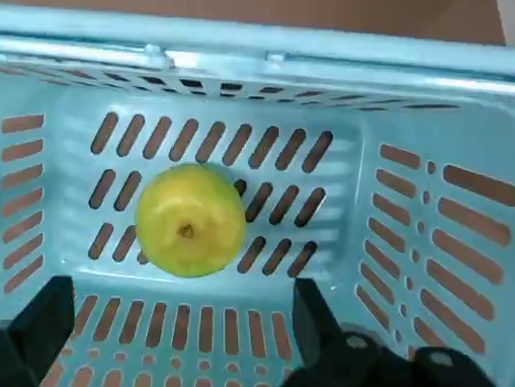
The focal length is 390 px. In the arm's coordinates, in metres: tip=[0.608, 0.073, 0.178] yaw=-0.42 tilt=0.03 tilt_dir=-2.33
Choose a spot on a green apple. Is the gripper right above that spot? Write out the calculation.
Green apple: pixel (188, 219)
Going straight down, the gripper lands at: (198, 206)
Gap right in the image ≈ -0.007 m
Gap up in the image ≈ -0.009 m
Image right, in the arm's axes = (cos(yaw), sin(yaw)) = (cos(-0.42), sin(-0.42)) = (0.913, -0.408)
Image up, in the arm's axes = (-sin(yaw), cos(yaw)) = (0.408, 0.913)
Move = gap right * image right + gap up * image up = -0.007 * (0.913, -0.408) + (-0.009) * (0.408, 0.913) = (-0.010, -0.005) m
Goal = tip + move = (0.608, 0.073) + (-0.010, -0.005) = (0.598, 0.068) m
Length of the move = sqrt((-0.010)^2 + (-0.005)^2) = 0.011 m
Lined up (within 0.02 m)? 0.011 < 0.02, so yes
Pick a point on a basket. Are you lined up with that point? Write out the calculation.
Basket: pixel (447, 234)
Going straight down, the gripper lands at: (198, 206)
Gap right in the image ≈ 0.143 m
Gap up in the image ≈ -0.004 m
Image right, in the arm's axes = (cos(yaw), sin(yaw)) = (cos(-0.42), sin(-0.42)) = (0.913, -0.408)
Image up, in the arm's axes = (-sin(yaw), cos(yaw)) = (0.408, 0.913)
Move = gap right * image right + gap up * image up = 0.143 * (0.913, -0.408) + (-0.004) * (0.408, 0.913) = (0.129, -0.062) m
Goal = tip + move = (0.608, 0.073) + (0.129, -0.062) = (0.737, 0.011) m
Length of the move = sqrt(0.129^2 + (-0.062)^2) = 0.143 m
Lined up (within 0.02 m)? 0.143 >= 0.02, so no
